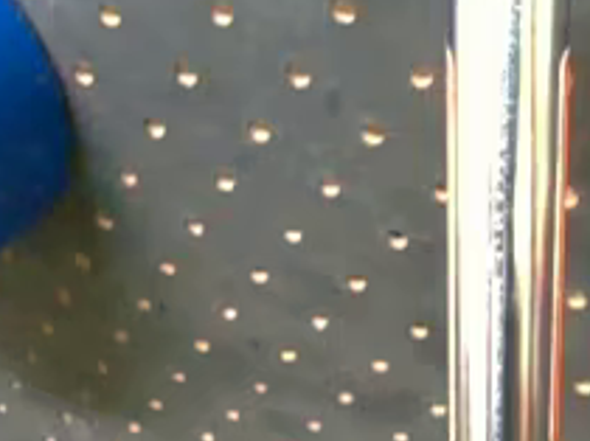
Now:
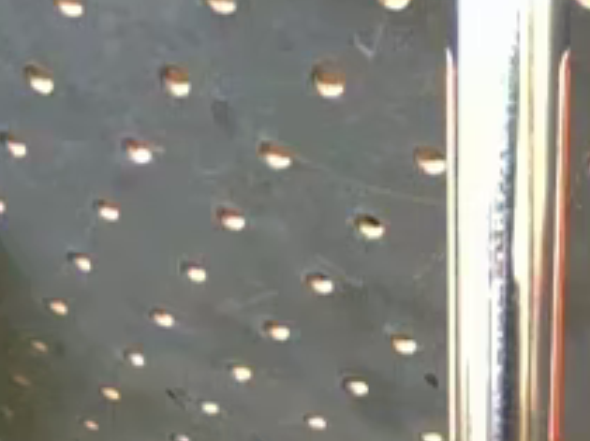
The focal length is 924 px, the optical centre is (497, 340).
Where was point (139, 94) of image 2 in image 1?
[266, 86]
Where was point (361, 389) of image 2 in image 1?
[421, 333]
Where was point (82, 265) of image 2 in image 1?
[196, 230]
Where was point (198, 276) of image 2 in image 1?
[294, 237]
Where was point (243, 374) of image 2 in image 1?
[321, 324]
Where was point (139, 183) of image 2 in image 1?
[256, 159]
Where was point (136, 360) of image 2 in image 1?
[229, 315]
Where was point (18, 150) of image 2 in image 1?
[157, 132]
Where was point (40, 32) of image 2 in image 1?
[193, 37]
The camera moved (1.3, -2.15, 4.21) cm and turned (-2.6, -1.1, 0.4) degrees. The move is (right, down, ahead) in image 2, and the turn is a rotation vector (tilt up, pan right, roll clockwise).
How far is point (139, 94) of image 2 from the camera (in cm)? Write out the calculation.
In image 1: (266, 86)
Lens distortion: small
Corrected for the turn = (266, 86) rotated by (2.6, 1.1, -0.4) degrees = (280, 43)
Shift in x = 280 - 139 = 141 px
Pixels from centre = 280 - 497 = -217 px
Depth = (focal length * move right - pixels from centre * move ahead) / shift = (924 * 1.3 - (-217) * 4.21) / 141 = (1201.2 - (-913.57)) / 141 = 2114.77 / 141 = 15.0 cm
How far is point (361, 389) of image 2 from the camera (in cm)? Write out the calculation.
In image 1: (421, 333)
Lens distortion: small
Corrected for the turn = (421, 333) rotated by (2.6, 1.1, -0.4) degrees = (439, 292)
Shift in y = 292 - 389 = -97 px
Pixels from centre = 292 - 340 = -48 px
Depth = (focal length * move down - pixels from centre * move ahead) / shift = (924 * (-2.15) - (-48) * 4.21) / (-97) = (-1986.6 - (-202.08)) / (-97) = -1784.52 / (-97) = 18.4 cm
